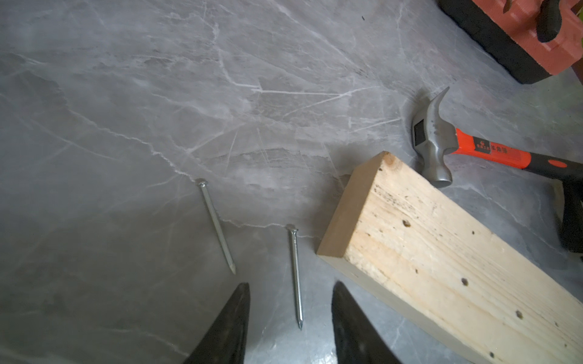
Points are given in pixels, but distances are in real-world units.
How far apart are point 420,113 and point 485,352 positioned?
0.187 meters

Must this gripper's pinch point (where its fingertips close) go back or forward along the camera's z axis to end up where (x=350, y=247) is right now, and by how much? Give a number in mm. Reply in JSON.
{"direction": "forward", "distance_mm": 21}

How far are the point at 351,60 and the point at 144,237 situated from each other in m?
0.236

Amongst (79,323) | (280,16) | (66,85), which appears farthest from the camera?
(280,16)

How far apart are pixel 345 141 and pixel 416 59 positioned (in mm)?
163

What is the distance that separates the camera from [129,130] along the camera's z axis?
0.450 ft

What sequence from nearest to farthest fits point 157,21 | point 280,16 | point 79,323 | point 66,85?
point 79,323 < point 66,85 < point 157,21 < point 280,16

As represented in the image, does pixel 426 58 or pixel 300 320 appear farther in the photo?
pixel 426 58

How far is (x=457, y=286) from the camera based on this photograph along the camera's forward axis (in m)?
0.130

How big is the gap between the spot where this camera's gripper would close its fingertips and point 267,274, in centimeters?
4.6

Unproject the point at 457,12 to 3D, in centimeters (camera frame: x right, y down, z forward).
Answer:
(24.0, -22.5, 29.2)

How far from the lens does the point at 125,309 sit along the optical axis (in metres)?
0.112

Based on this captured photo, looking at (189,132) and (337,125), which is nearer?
(189,132)

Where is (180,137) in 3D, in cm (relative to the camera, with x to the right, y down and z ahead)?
(-7.8, -2.8, 14.5)

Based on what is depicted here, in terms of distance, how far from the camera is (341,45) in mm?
220

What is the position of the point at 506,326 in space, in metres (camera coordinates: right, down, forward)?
(0.141, 0.089, 0.133)

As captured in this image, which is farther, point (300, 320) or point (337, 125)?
point (337, 125)

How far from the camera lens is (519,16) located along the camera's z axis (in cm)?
26.2

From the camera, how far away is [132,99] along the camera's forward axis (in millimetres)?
143

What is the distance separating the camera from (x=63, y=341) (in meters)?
0.102

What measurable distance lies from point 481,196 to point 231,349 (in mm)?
273

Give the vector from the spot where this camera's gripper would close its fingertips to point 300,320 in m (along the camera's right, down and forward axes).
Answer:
(0.006, 0.036, 0.039)

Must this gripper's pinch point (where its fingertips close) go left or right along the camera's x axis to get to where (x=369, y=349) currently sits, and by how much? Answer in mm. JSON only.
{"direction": "right", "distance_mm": 23}

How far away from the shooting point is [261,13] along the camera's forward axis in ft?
0.652

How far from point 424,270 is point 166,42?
0.241 m

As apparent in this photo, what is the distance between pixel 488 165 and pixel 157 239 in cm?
33.3

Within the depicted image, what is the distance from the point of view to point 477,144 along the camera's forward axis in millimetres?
215
